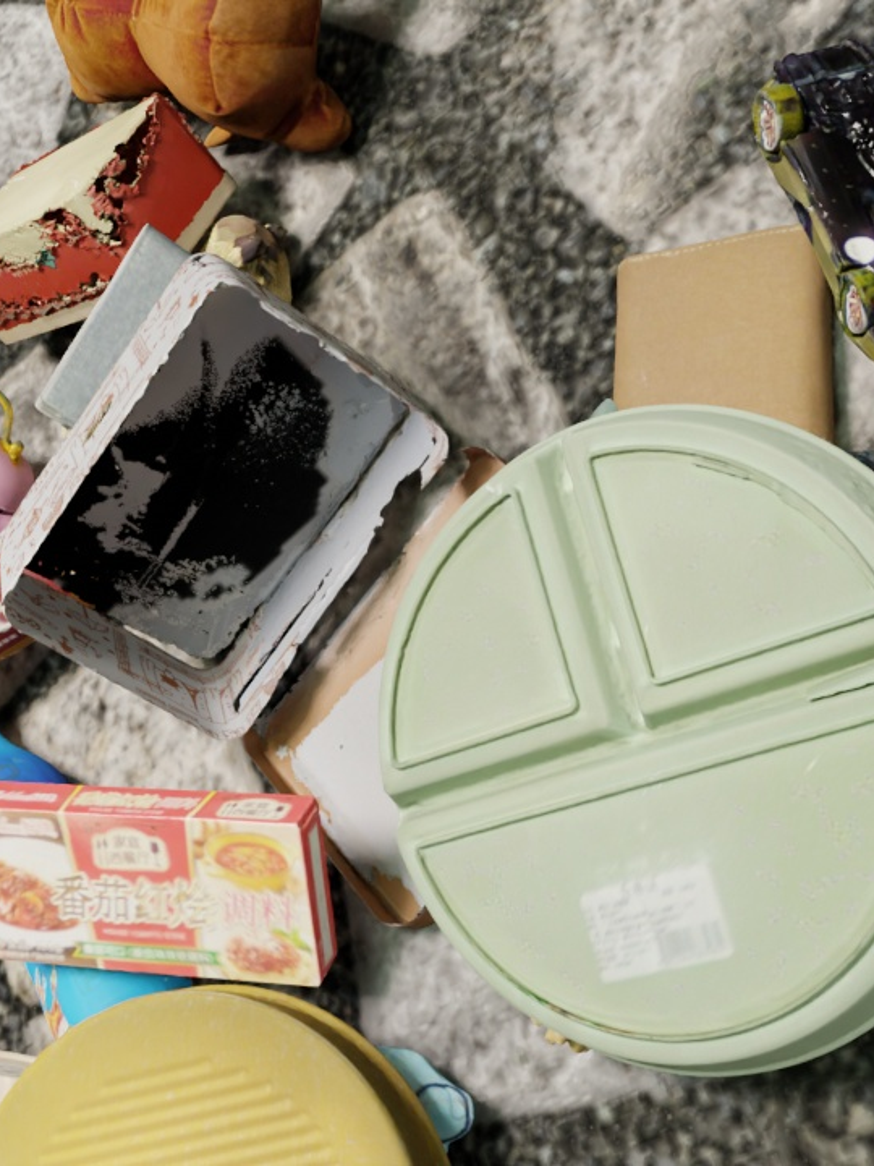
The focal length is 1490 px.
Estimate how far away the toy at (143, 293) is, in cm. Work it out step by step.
Edge pixels: (38, 400), (288, 255)
True span: about 14.8 cm
Span in pixels = sqrt((288 - 38)^2 + (400 - 255)^2) = 289 px
Distance = focal length * true span / span in pixels = 1490 * 14.8 / 289 = 76.3 cm
